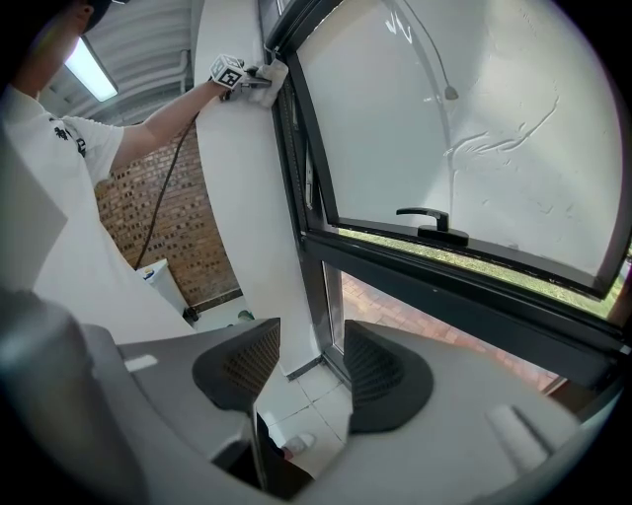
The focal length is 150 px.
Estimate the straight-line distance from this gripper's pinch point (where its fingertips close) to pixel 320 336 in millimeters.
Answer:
817

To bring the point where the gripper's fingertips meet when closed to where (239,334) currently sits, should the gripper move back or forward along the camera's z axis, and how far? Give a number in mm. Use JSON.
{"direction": "back", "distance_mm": 41}

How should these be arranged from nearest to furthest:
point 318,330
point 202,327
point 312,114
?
point 312,114 < point 318,330 < point 202,327

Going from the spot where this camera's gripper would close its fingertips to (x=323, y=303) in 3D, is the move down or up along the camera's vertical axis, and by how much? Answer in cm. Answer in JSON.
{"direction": "down", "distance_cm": 21.9}

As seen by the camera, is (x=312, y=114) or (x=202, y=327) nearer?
(x=312, y=114)

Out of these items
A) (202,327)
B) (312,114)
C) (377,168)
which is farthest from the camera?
(202,327)

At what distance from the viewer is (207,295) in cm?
147.1

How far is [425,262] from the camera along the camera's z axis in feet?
0.685

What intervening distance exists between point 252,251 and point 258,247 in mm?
26

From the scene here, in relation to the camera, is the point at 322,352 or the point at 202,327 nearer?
the point at 322,352

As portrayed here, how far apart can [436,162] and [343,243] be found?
275 mm

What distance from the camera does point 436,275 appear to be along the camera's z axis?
18.9 centimetres

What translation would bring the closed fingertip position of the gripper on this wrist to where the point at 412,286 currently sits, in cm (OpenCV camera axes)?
(18.3, 1.5, 12.7)

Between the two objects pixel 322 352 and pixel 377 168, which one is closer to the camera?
pixel 377 168

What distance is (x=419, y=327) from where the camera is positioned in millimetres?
1008

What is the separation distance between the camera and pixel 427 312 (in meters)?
0.217

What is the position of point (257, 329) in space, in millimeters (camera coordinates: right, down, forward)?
(-33, 47, 77)

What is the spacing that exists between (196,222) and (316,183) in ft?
4.659

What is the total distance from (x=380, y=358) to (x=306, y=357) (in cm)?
97.8

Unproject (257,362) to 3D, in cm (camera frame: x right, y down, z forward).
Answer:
(-3.3, 6.6, 7.1)

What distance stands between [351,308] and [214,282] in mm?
1510

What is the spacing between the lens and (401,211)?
30.2 centimetres

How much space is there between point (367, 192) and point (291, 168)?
0.820ft

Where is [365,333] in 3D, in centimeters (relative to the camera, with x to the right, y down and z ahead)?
(2.9, 4.8, 7.4)

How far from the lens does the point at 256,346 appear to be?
0.071 metres

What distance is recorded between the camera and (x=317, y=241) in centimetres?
46.3

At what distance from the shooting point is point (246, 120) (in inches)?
15.02
